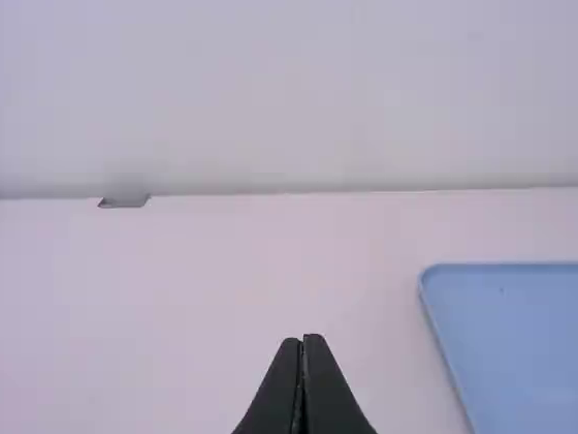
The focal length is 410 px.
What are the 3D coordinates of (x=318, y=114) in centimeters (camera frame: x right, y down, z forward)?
(4.1, -14.2, 55.7)

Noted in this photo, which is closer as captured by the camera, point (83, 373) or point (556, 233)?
point (83, 373)

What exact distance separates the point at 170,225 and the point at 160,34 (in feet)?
0.787

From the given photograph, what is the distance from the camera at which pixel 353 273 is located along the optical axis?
0.423 meters

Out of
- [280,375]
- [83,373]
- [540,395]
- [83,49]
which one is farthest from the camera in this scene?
[83,49]

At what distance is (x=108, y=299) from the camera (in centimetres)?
39.7

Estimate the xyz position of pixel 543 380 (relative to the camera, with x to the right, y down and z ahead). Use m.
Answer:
(0.197, 0.127, 0.306)

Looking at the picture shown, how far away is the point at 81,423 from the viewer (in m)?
0.291

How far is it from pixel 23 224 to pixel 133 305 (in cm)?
23.4

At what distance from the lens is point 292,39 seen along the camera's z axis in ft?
1.664

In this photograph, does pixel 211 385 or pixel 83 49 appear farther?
pixel 83 49

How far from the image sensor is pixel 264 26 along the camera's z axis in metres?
0.500

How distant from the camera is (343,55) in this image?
0.516 metres

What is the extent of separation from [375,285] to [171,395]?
211 millimetres

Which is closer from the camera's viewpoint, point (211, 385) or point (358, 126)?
point (211, 385)

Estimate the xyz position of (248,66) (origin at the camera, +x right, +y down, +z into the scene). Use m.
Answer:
(-0.053, -0.196, 0.525)

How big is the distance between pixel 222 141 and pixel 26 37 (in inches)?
10.66

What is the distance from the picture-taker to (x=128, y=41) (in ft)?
1.675

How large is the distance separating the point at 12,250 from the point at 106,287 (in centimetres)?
14.7

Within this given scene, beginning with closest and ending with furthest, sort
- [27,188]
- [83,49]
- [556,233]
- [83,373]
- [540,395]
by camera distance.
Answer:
[540,395]
[83,373]
[556,233]
[83,49]
[27,188]

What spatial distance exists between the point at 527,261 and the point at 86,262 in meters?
0.478

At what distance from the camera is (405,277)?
1.368 feet

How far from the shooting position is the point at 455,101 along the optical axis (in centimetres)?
54.6
